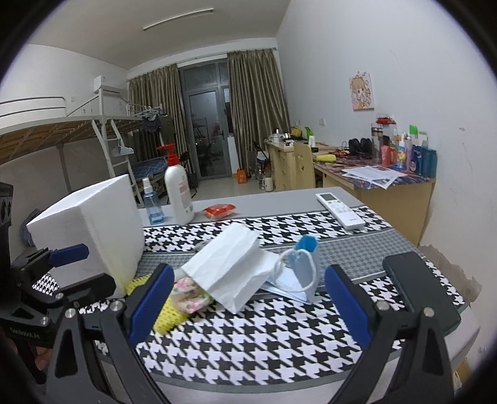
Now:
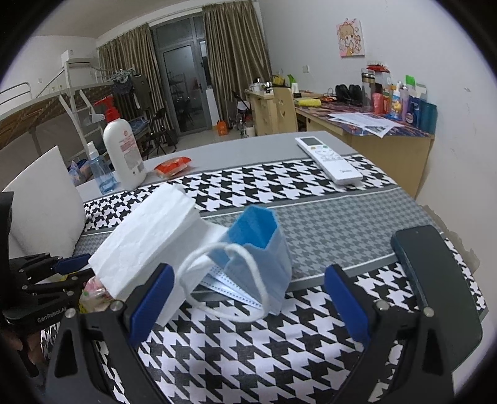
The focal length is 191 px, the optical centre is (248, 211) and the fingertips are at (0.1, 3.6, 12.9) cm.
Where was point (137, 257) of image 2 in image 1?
[223, 265]
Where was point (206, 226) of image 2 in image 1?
[262, 252]
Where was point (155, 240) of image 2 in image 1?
[236, 255]
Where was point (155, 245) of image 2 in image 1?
[235, 258]
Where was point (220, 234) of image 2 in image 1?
[273, 257]
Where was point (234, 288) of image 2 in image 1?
[283, 289]
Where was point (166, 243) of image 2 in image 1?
[241, 258]
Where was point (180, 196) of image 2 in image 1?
[248, 230]
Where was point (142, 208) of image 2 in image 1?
[223, 235]
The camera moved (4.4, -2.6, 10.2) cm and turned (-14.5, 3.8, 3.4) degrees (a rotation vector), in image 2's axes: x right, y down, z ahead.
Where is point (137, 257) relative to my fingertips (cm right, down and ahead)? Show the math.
In image 1: (223, 265)
Lens distortion: too large to triangulate
Estimated depth ≈ 12.5 cm
Right of the camera ≈ -8.6 cm
Down from the camera ≈ 3.5 cm
Offset = (right, down, depth) - fingertips = (-8.6, 3.5, 12.5) - (0.1, 3.6, 12.9) = (-8.7, -0.1, -0.4) cm
Between the fingers? no
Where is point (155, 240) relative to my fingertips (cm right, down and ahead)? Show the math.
In image 1: (236, 255)
Lens distortion: too large to triangulate
Estimated depth ≈ 13.5 cm
Right of the camera ≈ -7.2 cm
Down from the camera ≈ 2.2 cm
Offset = (right, down, depth) - fingertips = (-7.2, 2.2, 13.5) - (0.1, 3.6, 12.9) = (-7.3, -1.4, 0.6) cm
Between the fingers? no
